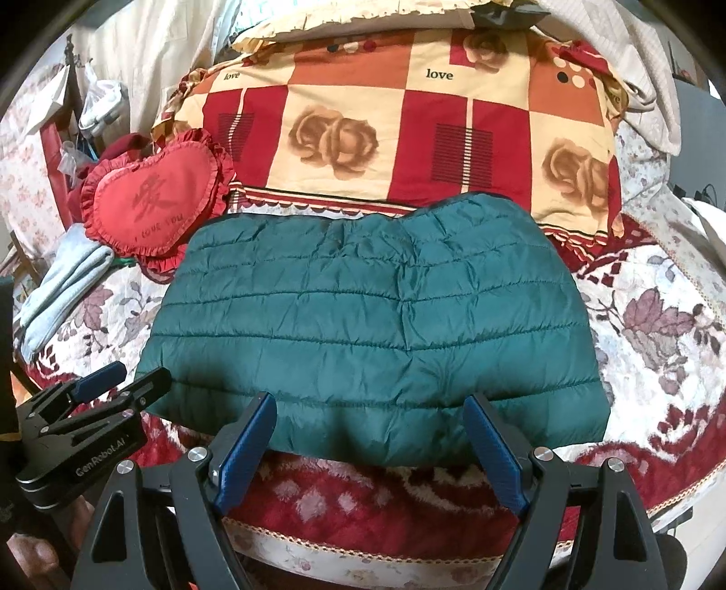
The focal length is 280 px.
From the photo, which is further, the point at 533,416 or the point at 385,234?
the point at 385,234

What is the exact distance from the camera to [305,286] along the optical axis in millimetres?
225

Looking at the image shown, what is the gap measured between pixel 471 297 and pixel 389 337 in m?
0.074

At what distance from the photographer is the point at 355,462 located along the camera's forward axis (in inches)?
6.98

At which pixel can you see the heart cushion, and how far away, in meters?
(154, 200), 0.484 meters

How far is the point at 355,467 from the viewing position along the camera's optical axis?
0.690 ft

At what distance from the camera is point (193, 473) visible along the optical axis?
0.202ft

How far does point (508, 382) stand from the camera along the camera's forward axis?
0.550 ft

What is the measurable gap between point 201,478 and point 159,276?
0.665 m

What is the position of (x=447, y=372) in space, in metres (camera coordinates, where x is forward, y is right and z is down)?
(0.188, 0.057, 0.035)

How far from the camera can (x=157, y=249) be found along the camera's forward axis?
515mm

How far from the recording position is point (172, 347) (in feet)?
0.759

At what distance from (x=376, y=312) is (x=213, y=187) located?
0.597 meters

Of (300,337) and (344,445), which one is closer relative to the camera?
(344,445)

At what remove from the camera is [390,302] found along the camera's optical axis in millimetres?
218

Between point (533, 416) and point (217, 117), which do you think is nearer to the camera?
point (533, 416)

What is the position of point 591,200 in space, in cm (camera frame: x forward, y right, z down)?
(39.7, 46.5, -24.9)

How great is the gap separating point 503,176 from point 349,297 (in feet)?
1.473

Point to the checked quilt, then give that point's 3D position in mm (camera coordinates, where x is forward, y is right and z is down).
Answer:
[436, 114], at (439, 142, -419)

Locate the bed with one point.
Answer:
[672,318]
